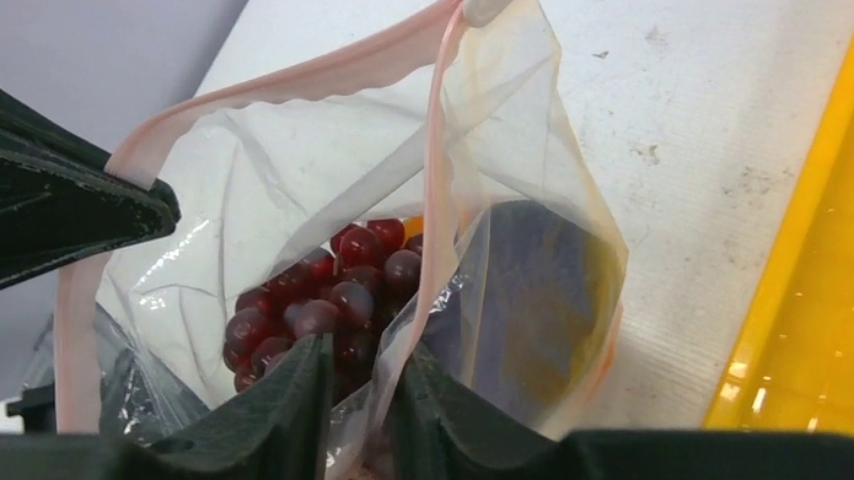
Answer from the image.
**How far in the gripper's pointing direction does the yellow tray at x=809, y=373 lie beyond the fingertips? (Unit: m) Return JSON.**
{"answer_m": 0.066}

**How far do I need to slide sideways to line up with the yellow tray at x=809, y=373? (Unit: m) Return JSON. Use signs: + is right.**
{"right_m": 0.249}

